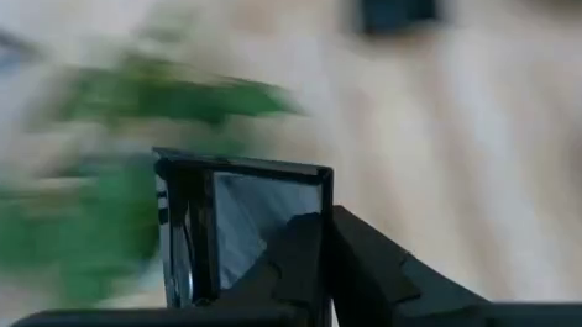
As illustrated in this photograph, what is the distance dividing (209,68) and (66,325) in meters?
0.279

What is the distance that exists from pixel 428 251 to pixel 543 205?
0.230 ft

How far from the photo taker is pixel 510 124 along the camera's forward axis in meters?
0.244

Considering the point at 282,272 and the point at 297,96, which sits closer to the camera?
the point at 282,272

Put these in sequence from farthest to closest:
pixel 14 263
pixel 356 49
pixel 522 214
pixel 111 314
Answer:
pixel 14 263 → pixel 356 49 → pixel 522 214 → pixel 111 314

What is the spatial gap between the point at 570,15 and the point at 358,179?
16.3 cm

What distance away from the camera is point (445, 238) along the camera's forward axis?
0.245 meters

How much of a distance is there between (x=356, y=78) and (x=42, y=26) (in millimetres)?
281

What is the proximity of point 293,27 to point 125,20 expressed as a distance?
14.5cm

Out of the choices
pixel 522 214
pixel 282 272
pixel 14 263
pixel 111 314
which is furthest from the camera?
pixel 14 263

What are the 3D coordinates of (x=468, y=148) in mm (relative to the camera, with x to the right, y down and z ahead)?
(109, -9, 248)

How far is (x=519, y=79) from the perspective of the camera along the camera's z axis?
246 millimetres

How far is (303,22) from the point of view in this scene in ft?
0.932

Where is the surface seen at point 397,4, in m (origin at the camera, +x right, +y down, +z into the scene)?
(0.070, -0.106, 0.263)

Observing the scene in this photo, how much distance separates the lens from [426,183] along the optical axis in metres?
0.252

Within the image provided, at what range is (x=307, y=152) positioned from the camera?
272 millimetres

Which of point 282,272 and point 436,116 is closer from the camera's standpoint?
point 282,272

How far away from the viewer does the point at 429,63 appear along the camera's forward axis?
26.0cm

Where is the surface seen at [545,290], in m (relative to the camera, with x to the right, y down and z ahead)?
(0.143, 0.071, 0.230)

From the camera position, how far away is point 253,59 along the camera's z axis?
0.290 metres

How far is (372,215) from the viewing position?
257 millimetres

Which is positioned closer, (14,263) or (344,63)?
(344,63)

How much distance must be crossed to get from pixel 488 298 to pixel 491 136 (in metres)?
0.095
